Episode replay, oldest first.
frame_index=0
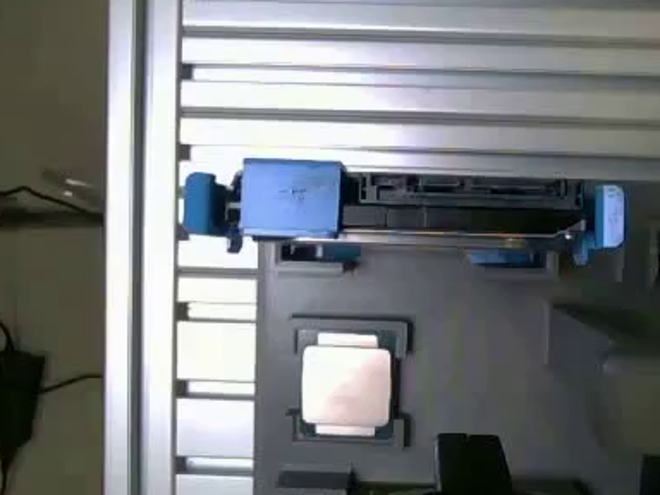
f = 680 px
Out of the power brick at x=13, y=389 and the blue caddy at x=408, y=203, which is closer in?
I'd say the blue caddy.
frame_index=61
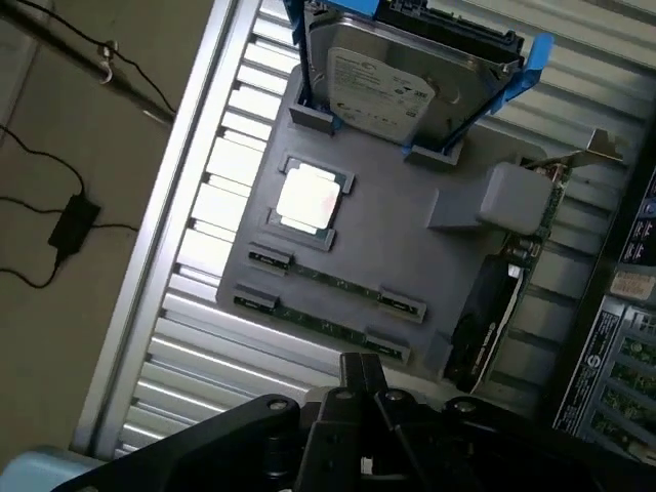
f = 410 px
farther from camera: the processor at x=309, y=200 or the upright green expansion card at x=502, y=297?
The processor is the more distant one.
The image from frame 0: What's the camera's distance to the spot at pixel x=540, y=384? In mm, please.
About 321 mm.
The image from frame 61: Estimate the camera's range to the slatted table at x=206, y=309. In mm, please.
I'd say 337 mm.
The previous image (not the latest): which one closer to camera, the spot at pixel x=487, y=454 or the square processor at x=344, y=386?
Looks like the spot at pixel x=487, y=454.
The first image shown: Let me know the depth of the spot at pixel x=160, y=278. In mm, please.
The depth is 355 mm.
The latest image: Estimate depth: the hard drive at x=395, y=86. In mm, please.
Approximately 222 mm.
